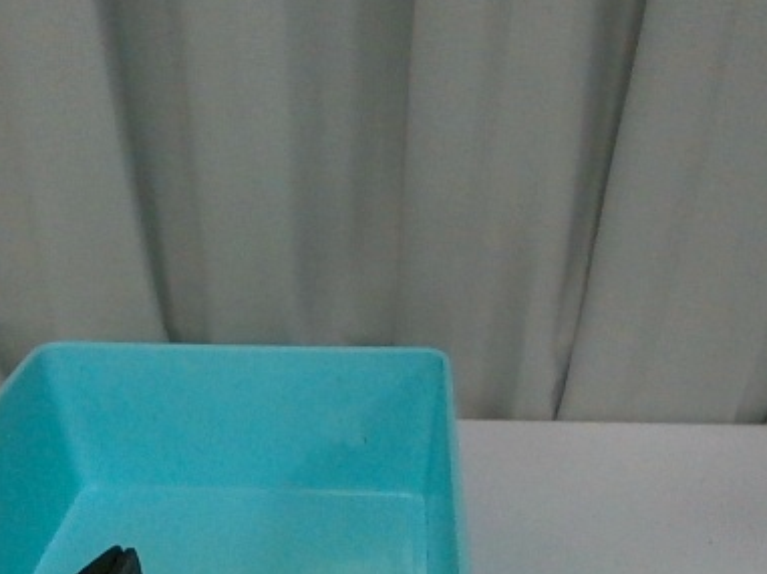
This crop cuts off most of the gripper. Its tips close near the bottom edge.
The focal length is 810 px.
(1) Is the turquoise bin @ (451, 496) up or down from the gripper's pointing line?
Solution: Down.
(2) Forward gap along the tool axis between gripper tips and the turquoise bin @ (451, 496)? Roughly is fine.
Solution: 20 centimeters.
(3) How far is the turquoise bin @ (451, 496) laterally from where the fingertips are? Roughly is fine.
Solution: Right 2 centimeters.
